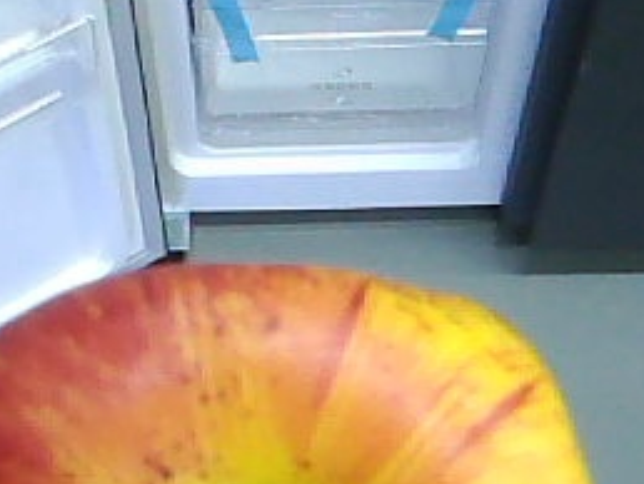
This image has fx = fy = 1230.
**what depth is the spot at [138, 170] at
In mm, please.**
1154 mm

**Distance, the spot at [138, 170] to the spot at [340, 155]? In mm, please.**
250 mm

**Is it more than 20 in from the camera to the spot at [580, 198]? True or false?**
True

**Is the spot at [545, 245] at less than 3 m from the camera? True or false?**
True

